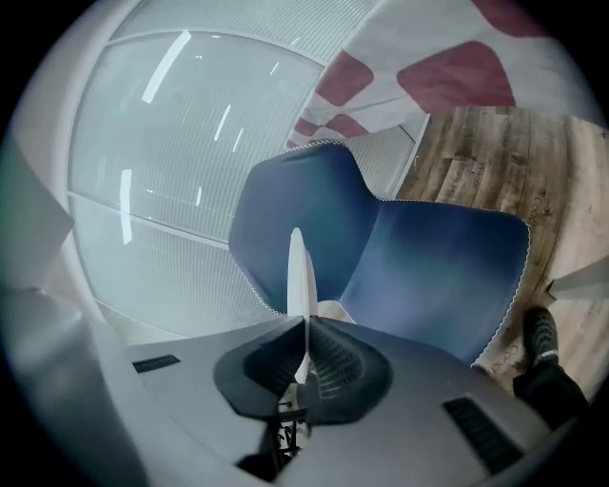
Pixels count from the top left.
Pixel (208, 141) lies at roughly five hundred thirty-nine millimetres from the camera.
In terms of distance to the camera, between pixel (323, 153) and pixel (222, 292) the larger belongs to pixel (222, 292).
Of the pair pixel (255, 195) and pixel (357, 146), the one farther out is pixel (357, 146).
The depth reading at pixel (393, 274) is three hundred forty-six millimetres.
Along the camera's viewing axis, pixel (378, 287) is three hundred seventy-nine millimetres out.
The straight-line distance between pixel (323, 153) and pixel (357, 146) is six hundred eighteen millimetres.
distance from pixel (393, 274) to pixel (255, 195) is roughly four hundred twenty-seven millimetres
